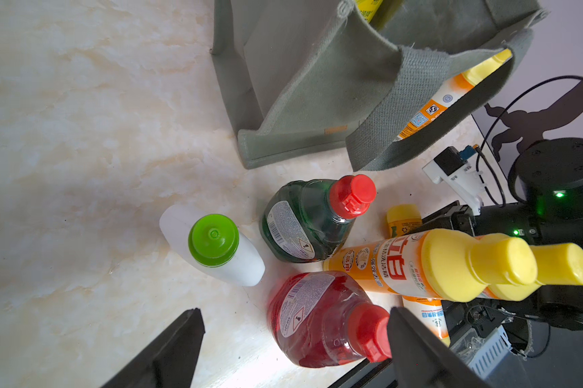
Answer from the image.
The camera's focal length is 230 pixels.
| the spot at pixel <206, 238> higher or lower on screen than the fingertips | higher |
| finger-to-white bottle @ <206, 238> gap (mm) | 62 |
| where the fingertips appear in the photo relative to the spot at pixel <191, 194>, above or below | below |
